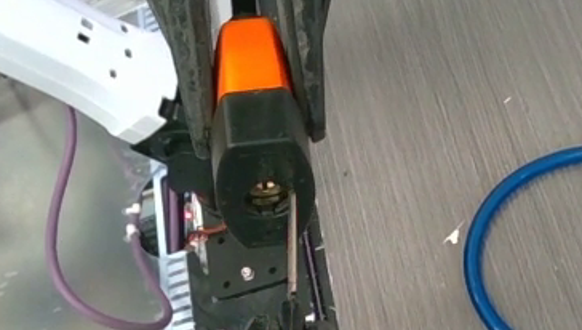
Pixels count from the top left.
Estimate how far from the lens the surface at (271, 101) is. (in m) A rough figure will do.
0.16 m
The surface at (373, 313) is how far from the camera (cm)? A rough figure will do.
51 cm
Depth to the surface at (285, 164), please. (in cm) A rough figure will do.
16 cm
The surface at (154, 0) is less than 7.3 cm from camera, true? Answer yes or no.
no
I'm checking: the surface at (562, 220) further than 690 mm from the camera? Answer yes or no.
no
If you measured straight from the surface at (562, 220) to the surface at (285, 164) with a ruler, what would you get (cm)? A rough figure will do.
39 cm
